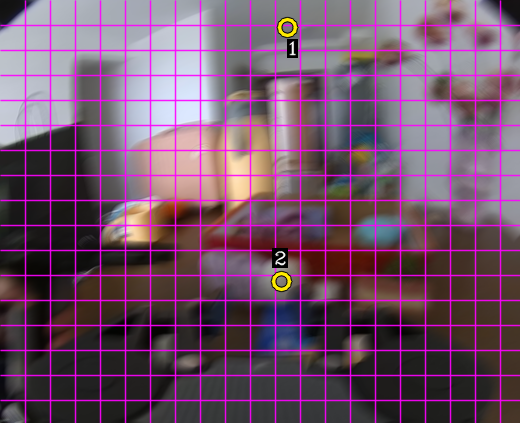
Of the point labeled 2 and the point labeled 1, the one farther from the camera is the point labeled 1.
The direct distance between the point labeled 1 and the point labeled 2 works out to 163.1 inches.
